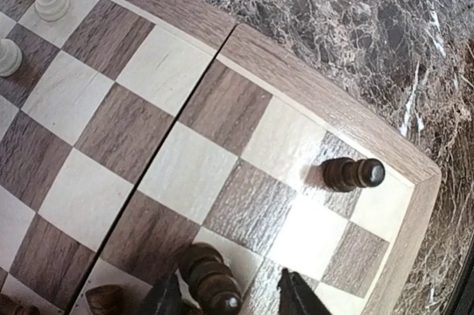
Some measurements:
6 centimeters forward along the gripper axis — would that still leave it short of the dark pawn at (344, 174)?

nope

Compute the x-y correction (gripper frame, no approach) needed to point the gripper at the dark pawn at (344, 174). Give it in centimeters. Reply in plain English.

The sideways and vertical offset from the gripper's axis to the dark pawn at (344, 174) is 4.7 centimeters right and 2.3 centimeters up.

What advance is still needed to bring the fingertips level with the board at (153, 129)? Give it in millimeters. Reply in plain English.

To be level with the board at (153, 129), the gripper must still advance 41 millimeters.

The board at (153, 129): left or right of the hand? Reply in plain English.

To reach the board at (153, 129), the hand has to go left.

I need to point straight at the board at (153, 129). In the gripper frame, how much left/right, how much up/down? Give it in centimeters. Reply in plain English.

The in-plane displacement from the gripper axis to the board at (153, 129) amounts to 2.9 centimeters left and 4.0 centimeters up.

